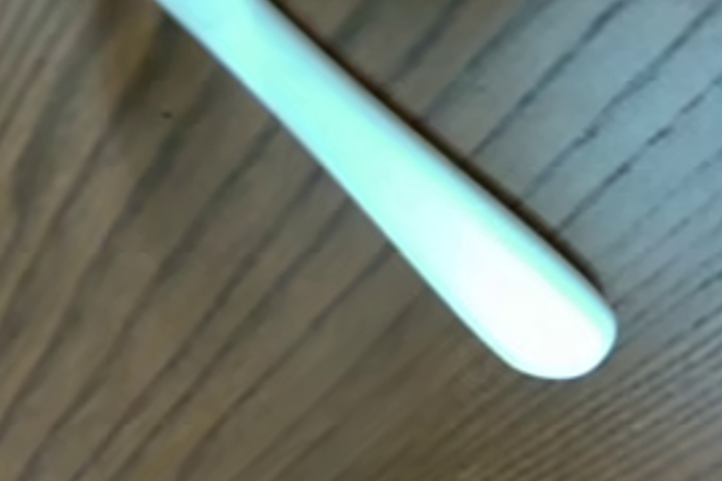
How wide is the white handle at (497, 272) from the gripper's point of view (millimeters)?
17
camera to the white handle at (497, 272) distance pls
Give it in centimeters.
15.5
